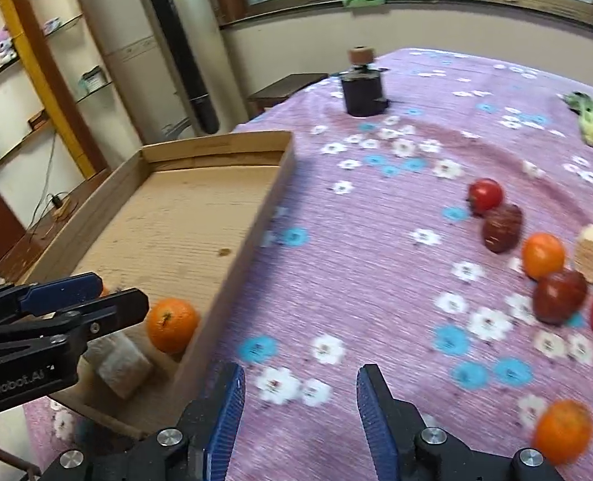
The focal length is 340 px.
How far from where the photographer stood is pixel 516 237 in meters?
0.205

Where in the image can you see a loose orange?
(563, 429)

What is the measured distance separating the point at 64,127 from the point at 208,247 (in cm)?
190.9

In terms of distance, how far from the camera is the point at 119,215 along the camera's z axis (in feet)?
1.148

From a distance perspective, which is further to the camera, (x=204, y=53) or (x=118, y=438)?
(x=204, y=53)

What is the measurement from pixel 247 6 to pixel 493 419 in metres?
2.321

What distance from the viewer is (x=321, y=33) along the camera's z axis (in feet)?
4.851

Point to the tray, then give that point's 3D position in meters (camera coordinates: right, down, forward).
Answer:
(201,213), at (-0.091, -0.027, 0.318)

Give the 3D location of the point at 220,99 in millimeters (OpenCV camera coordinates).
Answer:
(-444, -856, 1882)

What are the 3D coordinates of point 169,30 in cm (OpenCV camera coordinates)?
(-68.4, -118.0, 152.3)

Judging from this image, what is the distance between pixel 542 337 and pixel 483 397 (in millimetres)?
57

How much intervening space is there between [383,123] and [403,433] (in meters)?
0.384

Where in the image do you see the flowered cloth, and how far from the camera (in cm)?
(344, 291), 22.0 cm

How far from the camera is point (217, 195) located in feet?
1.106

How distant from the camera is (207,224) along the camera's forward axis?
303 millimetres

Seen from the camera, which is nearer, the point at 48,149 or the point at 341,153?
the point at 341,153

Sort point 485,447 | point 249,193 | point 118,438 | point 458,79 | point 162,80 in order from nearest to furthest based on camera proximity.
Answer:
1. point 485,447
2. point 118,438
3. point 249,193
4. point 458,79
5. point 162,80

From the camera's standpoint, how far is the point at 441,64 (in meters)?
0.565

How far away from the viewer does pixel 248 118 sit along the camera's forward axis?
206.7 centimetres

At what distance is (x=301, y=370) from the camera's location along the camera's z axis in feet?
0.605
